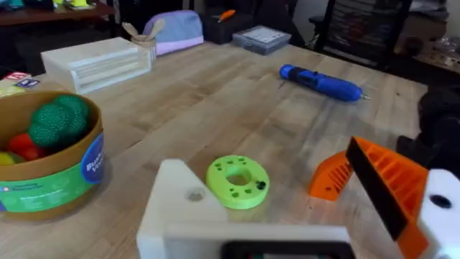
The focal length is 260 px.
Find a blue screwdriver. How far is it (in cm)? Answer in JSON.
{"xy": [338, 88], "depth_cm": 63.3}
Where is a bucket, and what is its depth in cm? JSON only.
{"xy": [48, 184], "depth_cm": 26.8}
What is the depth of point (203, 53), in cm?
79.6
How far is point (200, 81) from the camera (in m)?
0.641
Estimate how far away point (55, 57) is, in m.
0.535
